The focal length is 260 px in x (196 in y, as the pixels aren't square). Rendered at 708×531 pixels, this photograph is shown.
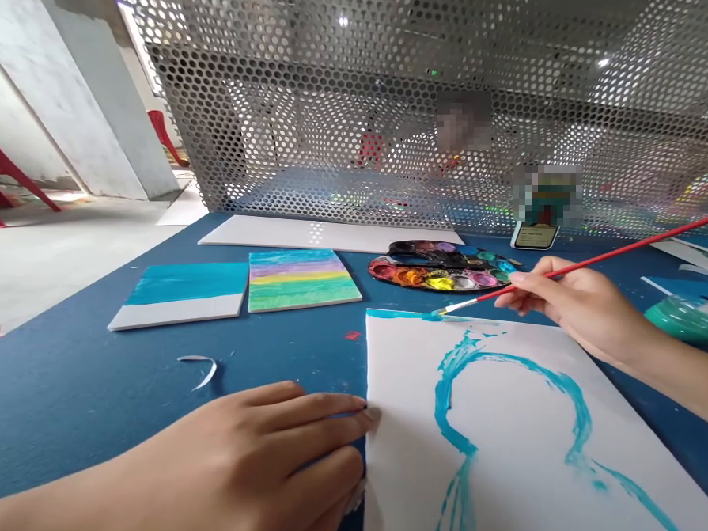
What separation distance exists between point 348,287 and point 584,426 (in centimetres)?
24.3

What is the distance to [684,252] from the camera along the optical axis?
0.443 m

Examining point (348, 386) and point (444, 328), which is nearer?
point (348, 386)

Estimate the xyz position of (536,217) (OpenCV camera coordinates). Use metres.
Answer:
(0.331, -0.115, 0.436)

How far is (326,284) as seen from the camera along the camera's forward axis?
0.298 metres

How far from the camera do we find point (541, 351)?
0.710 ft

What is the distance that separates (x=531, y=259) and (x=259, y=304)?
0.453m

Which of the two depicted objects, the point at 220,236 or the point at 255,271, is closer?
the point at 255,271

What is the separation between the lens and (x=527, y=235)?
1.396 feet

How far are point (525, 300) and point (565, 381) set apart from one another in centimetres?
9.0

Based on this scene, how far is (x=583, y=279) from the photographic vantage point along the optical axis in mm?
183

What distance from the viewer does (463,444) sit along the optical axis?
14.8cm

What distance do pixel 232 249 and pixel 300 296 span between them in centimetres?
15.9

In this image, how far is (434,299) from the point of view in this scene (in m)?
0.288

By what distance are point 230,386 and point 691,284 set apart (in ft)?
2.101

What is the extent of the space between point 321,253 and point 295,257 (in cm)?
3.7

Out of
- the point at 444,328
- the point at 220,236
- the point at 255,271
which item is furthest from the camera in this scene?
the point at 220,236

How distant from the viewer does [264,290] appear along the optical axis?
28.1 centimetres

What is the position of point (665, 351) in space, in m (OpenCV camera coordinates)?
(0.197, 0.072, 0.141)

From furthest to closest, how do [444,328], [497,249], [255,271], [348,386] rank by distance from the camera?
[497,249] → [255,271] → [444,328] → [348,386]

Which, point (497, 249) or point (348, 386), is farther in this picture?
point (497, 249)

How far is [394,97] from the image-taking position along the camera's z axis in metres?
5.790

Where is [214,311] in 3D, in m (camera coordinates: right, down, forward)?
(-0.127, 0.056, 0.249)
